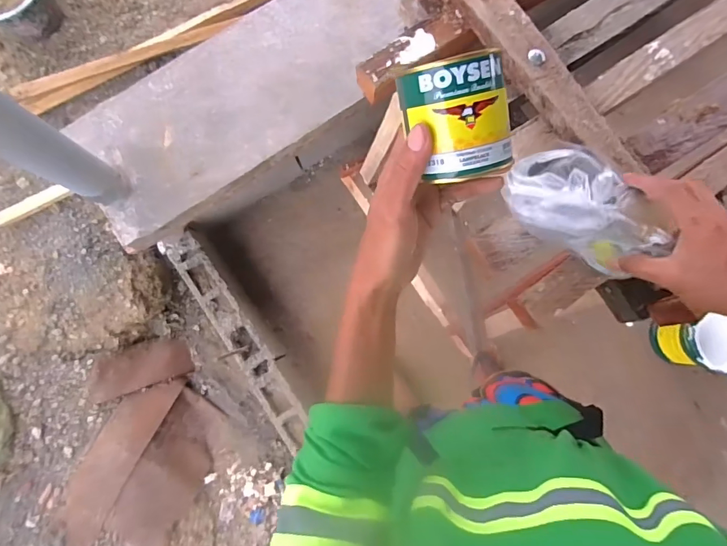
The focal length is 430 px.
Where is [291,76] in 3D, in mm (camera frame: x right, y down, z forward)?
(-178, -482, 1018)

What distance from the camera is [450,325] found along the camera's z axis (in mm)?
1239

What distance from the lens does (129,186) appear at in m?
0.98

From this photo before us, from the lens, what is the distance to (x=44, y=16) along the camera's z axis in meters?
1.20

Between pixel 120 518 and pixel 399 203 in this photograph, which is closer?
pixel 399 203

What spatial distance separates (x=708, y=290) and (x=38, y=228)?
1535 mm

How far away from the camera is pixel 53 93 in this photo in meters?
1.17

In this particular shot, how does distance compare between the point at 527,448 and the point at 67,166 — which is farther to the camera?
the point at 67,166

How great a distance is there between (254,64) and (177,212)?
405 millimetres

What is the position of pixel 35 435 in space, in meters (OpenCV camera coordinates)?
(-0.975, 0.479, 1.265)

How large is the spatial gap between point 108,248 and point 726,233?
54.76 inches

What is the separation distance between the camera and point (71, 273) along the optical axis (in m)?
1.26

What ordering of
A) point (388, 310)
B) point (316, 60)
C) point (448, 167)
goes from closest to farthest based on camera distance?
point (448, 167), point (388, 310), point (316, 60)

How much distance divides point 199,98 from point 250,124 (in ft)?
0.47

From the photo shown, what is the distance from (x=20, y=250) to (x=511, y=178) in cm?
143.9

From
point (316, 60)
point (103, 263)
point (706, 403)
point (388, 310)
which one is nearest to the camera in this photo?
point (388, 310)

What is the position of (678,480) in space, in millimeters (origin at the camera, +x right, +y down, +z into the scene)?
(970, 635, 1440)

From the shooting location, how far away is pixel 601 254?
0.45 meters

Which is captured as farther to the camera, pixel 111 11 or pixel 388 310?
pixel 111 11

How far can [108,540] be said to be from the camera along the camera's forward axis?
126.0 cm

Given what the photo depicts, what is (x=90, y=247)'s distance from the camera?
4.066 feet

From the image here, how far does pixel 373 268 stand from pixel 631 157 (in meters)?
0.37

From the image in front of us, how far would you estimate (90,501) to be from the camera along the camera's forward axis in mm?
1249
